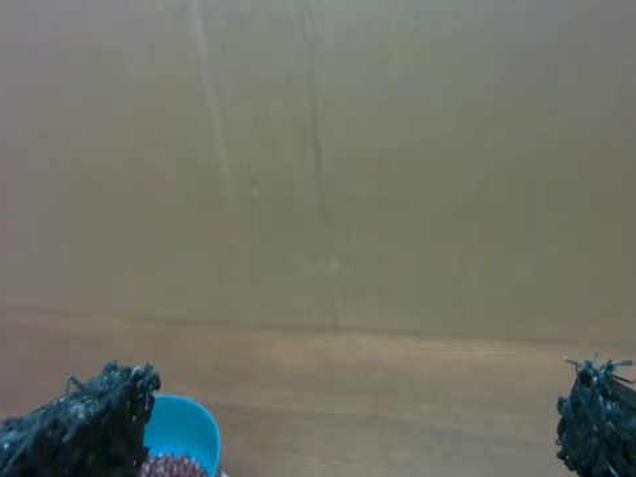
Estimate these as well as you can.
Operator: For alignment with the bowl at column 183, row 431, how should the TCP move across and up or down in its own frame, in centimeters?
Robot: 17.2 to the left, 26.5 down
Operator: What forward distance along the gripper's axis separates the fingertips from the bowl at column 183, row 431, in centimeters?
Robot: 21.9
